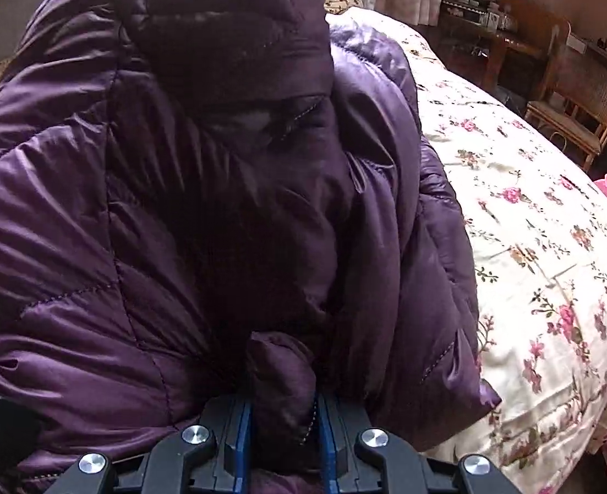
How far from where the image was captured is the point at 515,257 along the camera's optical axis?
0.620 ft

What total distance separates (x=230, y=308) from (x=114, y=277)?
0.034 m

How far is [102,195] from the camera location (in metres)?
0.082

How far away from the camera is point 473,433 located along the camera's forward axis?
12.3cm

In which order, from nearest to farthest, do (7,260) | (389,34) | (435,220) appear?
(7,260) → (435,220) → (389,34)

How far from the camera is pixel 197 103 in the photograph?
87mm

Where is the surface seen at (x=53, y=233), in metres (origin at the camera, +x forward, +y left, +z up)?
(0.075, 0.068, 0.006)

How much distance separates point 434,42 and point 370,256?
1669 millimetres

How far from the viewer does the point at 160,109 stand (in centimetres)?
8.4

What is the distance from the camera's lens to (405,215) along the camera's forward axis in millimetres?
111

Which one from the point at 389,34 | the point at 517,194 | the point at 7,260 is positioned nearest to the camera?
the point at 7,260

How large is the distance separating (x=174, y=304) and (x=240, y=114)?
5.7cm

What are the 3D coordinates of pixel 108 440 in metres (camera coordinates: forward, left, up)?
(0.067, 0.051, -0.049)

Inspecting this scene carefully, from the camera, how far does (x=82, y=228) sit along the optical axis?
3.12 inches

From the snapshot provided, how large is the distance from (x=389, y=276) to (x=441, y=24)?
5.489 ft

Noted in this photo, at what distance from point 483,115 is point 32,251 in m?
0.440

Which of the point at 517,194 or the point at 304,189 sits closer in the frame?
the point at 304,189

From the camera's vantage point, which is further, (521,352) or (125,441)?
(521,352)

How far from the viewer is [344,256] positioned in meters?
0.097

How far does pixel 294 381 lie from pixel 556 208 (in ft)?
0.905

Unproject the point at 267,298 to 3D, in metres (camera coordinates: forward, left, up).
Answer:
(0.091, 0.010, -0.014)

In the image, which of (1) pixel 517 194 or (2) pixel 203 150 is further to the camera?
(1) pixel 517 194

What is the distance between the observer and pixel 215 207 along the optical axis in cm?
8.8
